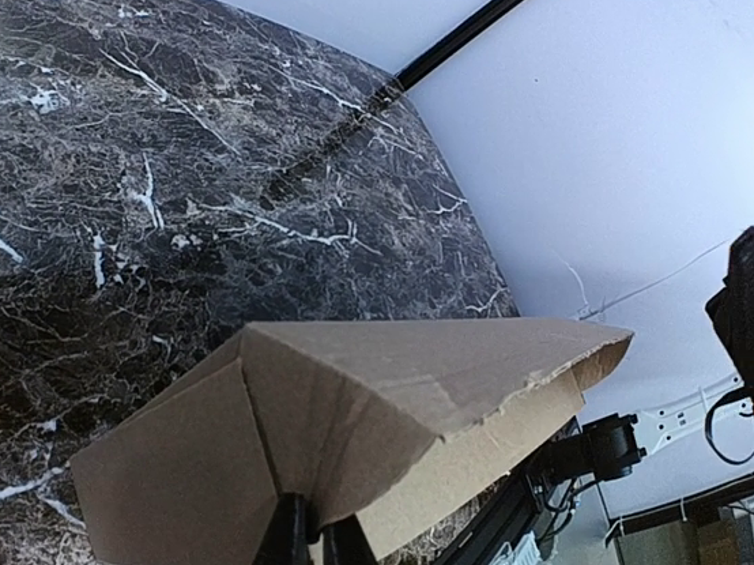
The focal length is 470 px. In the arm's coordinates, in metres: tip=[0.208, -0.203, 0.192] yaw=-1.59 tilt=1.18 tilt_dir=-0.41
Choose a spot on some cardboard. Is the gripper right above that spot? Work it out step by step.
Cardboard: at (408, 415)
Spot straight below the gripper: (231, 518)
Gap right in the image ≈ -0.005 m (as if seen from straight overhead; perspective puts the point's pixel right of the landing spot)
Gap up in the image ≈ 0.015 m
Image right, in the arm's axes = (cos(yaw), sin(yaw)) = (cos(-1.59), sin(-1.59)) = (-0.019, -1.000)
Image up, in the arm's axes = (-sin(yaw), cos(yaw)) = (1.000, -0.019)
Move = gap right * image right + gap up * image up = -0.005 * (-0.019, -1.000) + 0.015 * (1.000, -0.019) = (0.015, 0.005) m
Target = tip + move = (0.208, -0.203) + (0.015, 0.005) = (0.223, -0.198) m
Length of the move = sqrt(0.015^2 + 0.005^2) = 0.016 m
Lined up (within 0.02 m)? 0.016 < 0.02, so yes
